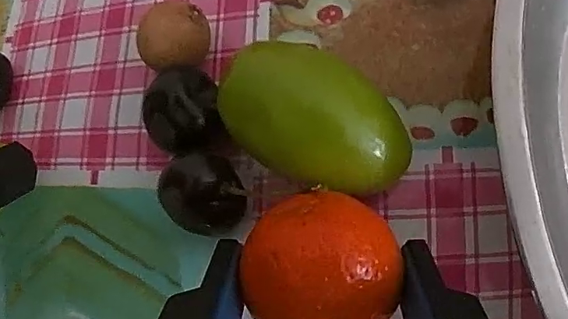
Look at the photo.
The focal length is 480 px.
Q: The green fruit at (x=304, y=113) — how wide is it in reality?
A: 0.035 m
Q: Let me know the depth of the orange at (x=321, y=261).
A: 0.102 m
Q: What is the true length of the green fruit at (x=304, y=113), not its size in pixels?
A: 0.056 m
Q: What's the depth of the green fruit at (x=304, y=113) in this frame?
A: 0.125 m
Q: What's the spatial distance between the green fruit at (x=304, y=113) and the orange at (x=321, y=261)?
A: 0.041 m
